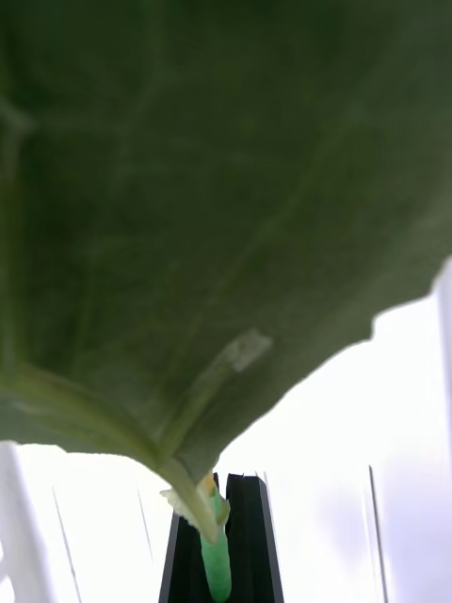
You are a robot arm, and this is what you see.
Distance of the spot at pixel (343,480) from the lens? [metres] Leave out the unit.
0.168
Taking depth into account, what's the distance between the spot at pixel (351,450) and the spot at pixel (343,480)? [metres] Leave out the unit.
0.015
distance camera the spot at pixel (365,379)
[metres] Leave out the unit.
0.161
Farther one, the spot at pixel (237,463) or the spot at pixel (92,594)?
spot at pixel (92,594)
The spot at pixel (85,590) is less than 0.3 meters from camera, true? Write 1 for yes and 0 for no.
1
Give me the range from the camera to the spot at pixel (365,406). [metres] Leave out the unit.
0.163
If I'm looking through this camera, how far away is the spot at pixel (351,450)? [metres] Leave out the unit.
0.166
